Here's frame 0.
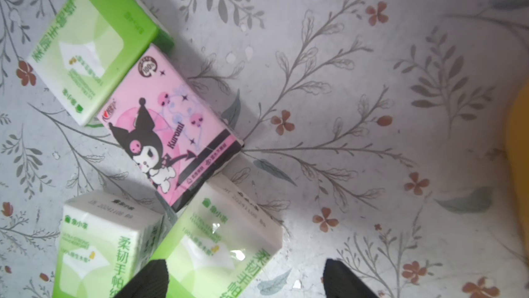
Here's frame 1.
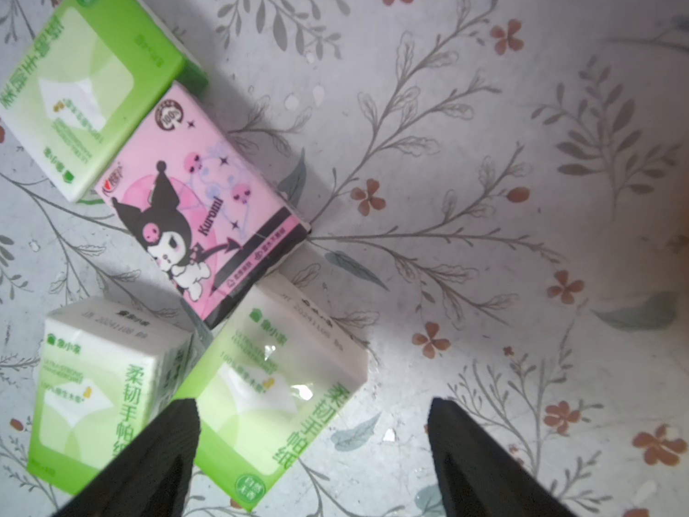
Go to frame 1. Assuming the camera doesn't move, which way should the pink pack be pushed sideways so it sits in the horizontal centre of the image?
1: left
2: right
2
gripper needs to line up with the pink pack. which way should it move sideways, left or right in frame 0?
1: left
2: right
1
